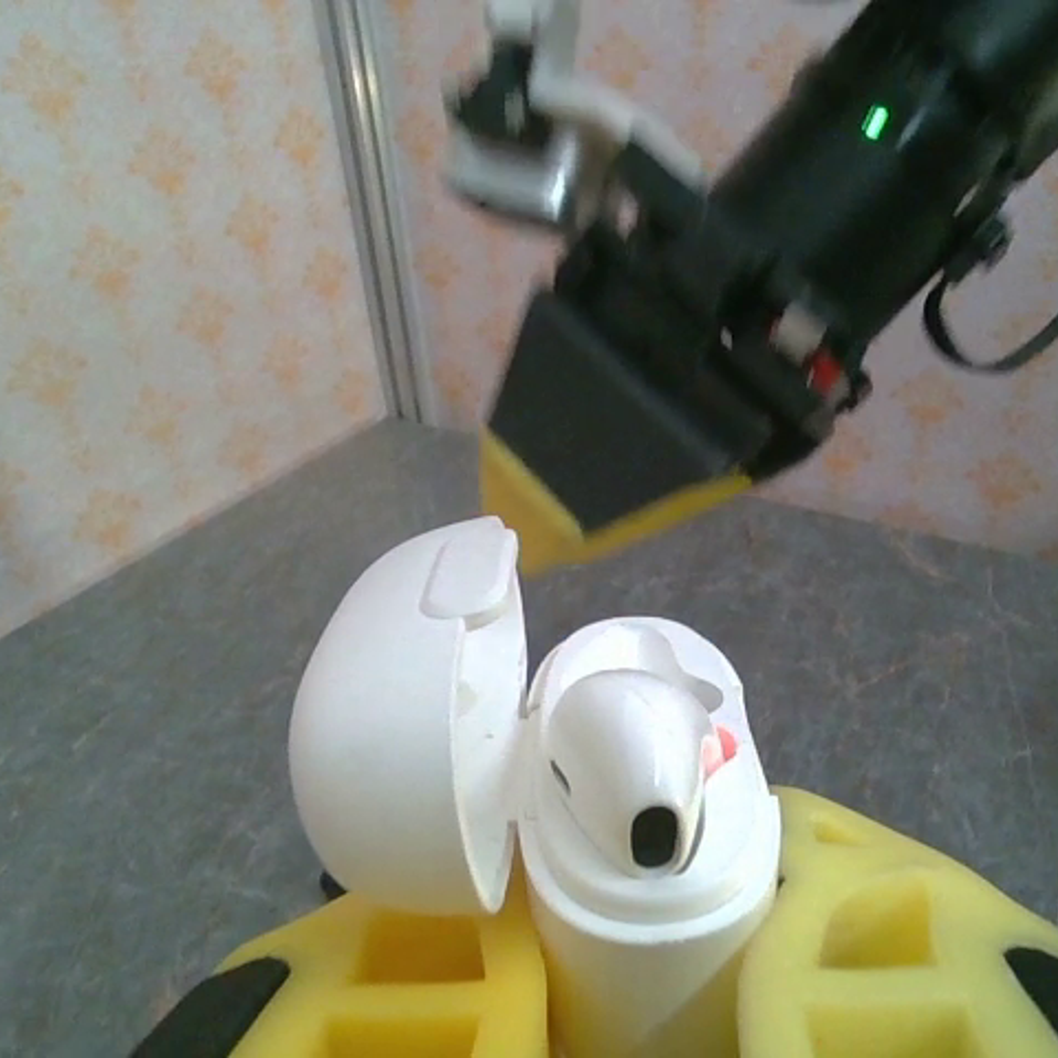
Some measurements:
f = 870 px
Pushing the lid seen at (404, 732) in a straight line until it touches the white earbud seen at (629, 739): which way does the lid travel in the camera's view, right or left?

right

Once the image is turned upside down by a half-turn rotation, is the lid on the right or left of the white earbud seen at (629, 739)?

right

